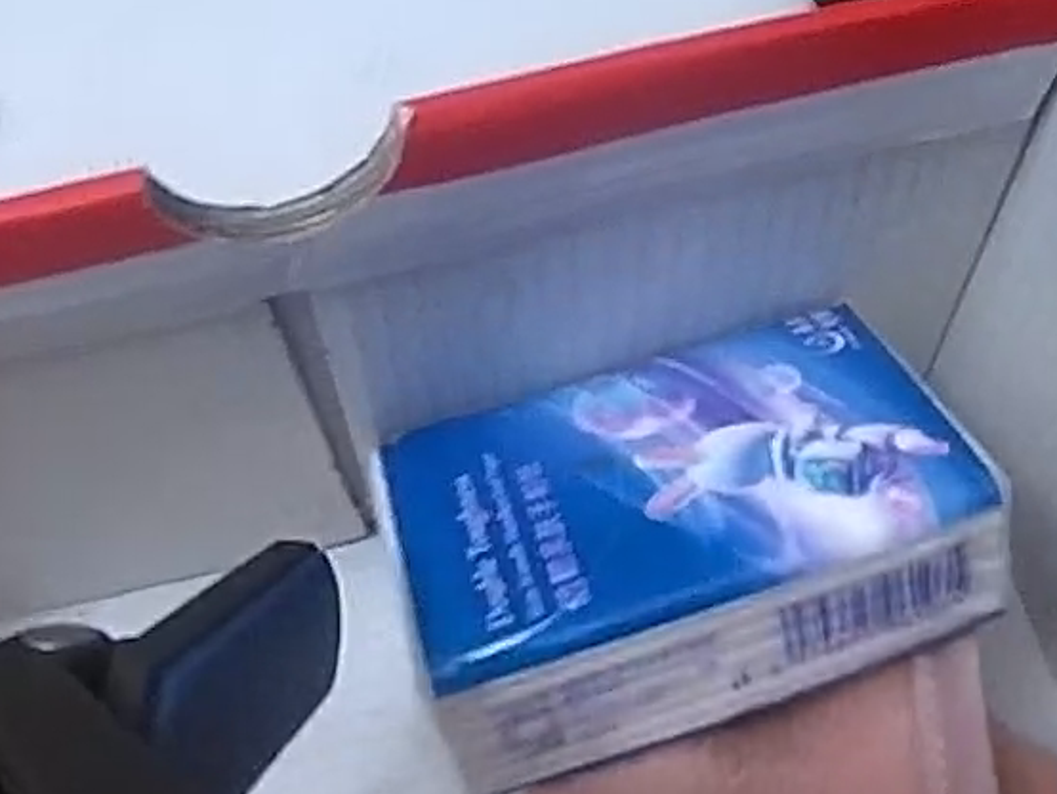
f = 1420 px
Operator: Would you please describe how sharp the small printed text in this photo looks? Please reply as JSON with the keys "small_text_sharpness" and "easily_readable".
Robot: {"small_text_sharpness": "blurry", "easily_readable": false}
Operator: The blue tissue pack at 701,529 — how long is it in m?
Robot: 0.070 m.
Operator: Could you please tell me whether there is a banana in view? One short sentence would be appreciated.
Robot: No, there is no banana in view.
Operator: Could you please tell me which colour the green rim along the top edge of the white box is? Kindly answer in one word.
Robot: Red
